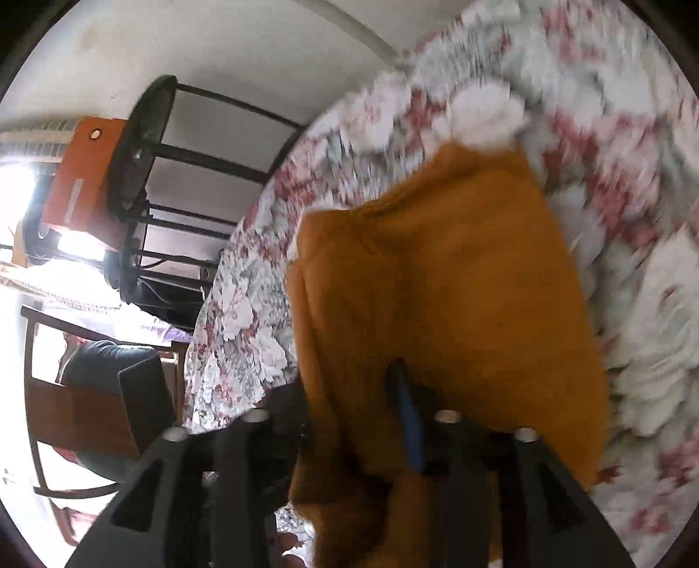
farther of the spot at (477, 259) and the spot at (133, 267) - The spot at (133, 267)
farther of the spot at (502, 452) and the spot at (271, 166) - The spot at (271, 166)
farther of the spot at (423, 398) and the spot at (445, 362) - The spot at (445, 362)
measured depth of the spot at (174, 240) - 37 inches
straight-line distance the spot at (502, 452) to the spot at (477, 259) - 4 inches
